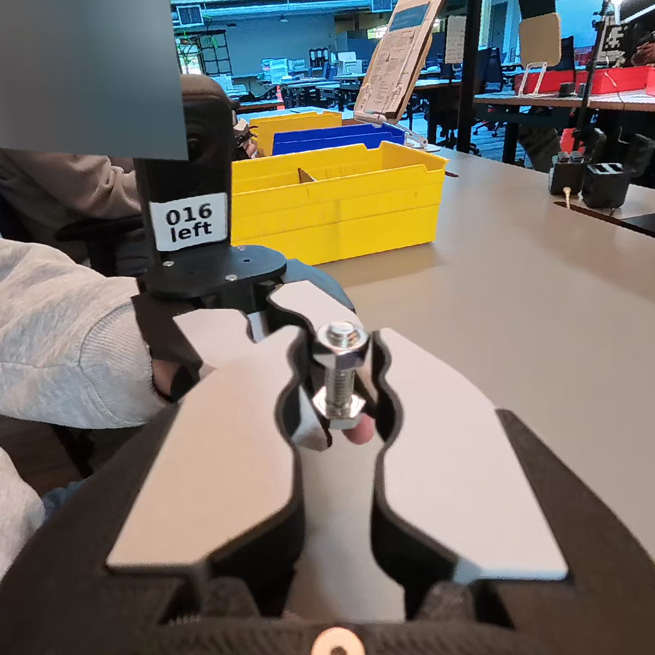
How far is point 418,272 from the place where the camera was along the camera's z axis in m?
0.51

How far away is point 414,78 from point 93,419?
1146mm

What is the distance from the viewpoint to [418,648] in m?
0.05

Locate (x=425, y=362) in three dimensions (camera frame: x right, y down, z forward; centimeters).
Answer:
(2.5, 0.9, 11.1)

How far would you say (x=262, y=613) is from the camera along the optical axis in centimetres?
19.1

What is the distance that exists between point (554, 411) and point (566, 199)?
22.11 inches

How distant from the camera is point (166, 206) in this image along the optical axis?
0.22 meters

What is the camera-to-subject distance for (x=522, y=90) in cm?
265.6

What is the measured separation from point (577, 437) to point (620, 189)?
52.4cm

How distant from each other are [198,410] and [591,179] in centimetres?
73.9

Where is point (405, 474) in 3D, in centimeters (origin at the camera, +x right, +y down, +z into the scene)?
(1.4, 2.7, 7.7)

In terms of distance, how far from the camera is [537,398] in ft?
0.99

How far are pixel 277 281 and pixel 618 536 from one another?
0.19m

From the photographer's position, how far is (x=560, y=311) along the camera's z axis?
0.40 metres

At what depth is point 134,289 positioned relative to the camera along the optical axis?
31.8 centimetres

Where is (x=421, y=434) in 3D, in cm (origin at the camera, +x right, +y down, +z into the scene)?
(1.9, 2.2, 8.6)

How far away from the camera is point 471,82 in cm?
154.4
